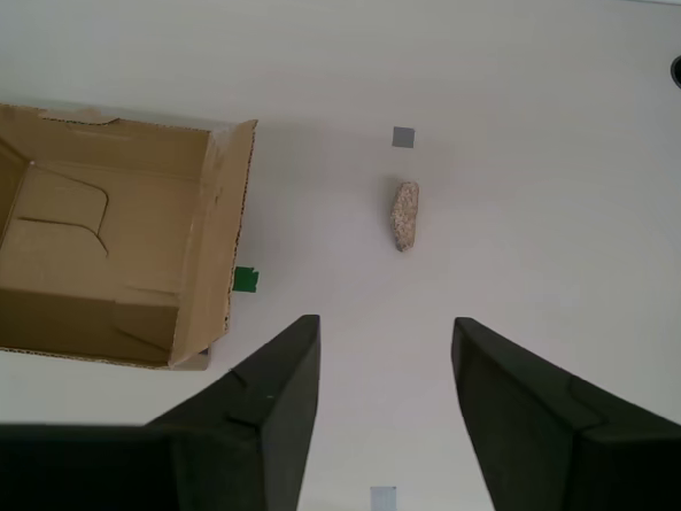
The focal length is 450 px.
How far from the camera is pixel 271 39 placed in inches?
21.35

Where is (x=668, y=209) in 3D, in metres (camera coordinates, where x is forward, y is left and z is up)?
(0.493, -0.370, 0.052)

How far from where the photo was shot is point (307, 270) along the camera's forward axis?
0.467 m

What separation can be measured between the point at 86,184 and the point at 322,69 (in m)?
0.294

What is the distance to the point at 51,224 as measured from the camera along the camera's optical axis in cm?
46.1

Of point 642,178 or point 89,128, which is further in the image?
point 642,178

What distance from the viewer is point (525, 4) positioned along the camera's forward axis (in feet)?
1.844

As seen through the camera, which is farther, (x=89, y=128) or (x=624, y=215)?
(x=624, y=215)

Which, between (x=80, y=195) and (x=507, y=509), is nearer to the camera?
(x=507, y=509)

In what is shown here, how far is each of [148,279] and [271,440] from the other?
42.6 cm

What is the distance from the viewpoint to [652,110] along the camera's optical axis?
525mm

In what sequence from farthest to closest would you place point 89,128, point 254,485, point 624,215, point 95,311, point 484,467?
point 624,215 → point 95,311 → point 89,128 → point 484,467 → point 254,485

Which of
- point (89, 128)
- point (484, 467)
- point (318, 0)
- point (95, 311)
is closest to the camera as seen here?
point (484, 467)

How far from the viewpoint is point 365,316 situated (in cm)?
45.6

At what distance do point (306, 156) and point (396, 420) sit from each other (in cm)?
29.5

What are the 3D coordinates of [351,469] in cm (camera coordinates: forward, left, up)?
(41.6, -1.1, -20.0)

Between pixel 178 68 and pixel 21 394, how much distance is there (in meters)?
0.385

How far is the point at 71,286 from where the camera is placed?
0.446m

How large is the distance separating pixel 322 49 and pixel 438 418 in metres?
0.437

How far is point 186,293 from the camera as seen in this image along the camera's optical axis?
34.8 centimetres

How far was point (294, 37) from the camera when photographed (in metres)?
0.544

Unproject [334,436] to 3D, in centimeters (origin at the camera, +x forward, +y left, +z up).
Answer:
(42.4, 0.5, -17.3)

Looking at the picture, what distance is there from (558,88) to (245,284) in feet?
1.424
